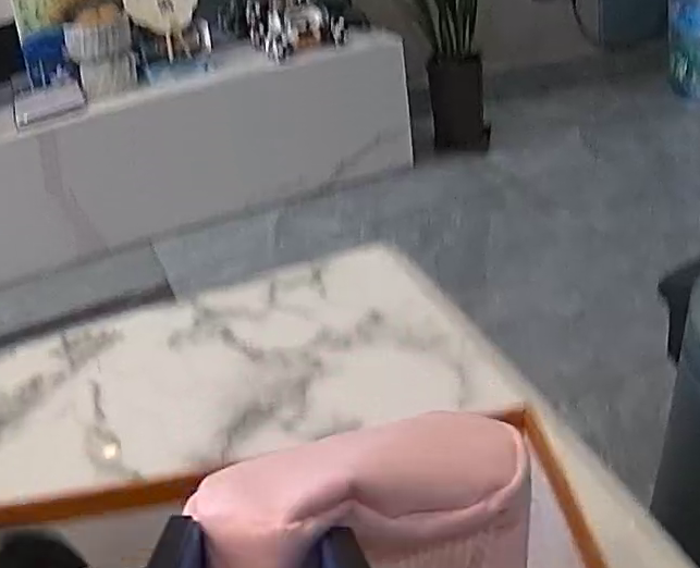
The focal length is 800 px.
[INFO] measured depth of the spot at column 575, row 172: 1.8 m
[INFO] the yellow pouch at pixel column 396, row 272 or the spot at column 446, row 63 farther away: Can't see any yellow pouch
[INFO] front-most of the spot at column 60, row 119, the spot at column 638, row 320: The spot at column 638, row 320
